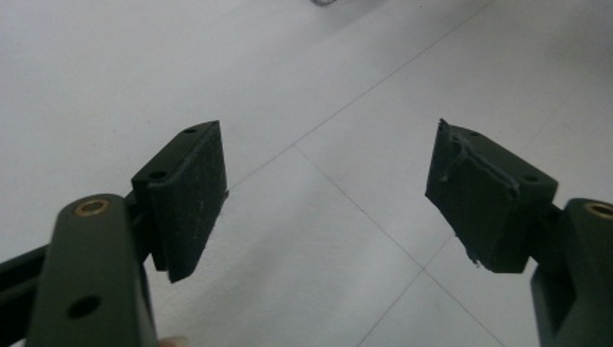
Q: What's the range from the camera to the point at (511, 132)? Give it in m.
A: It's roughly 0.189 metres from the lens.
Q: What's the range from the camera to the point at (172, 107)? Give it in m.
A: It's roughly 0.180 metres from the lens.
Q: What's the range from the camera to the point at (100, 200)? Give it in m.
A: It's roughly 0.076 metres from the lens.
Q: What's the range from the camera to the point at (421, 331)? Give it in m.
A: It's roughly 0.132 metres from the lens.
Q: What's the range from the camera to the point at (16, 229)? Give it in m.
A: It's roughly 0.139 metres from the lens.
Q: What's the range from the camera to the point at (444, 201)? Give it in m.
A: It's roughly 0.101 metres from the lens.
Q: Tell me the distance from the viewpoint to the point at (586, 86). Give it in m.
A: About 0.215 metres.
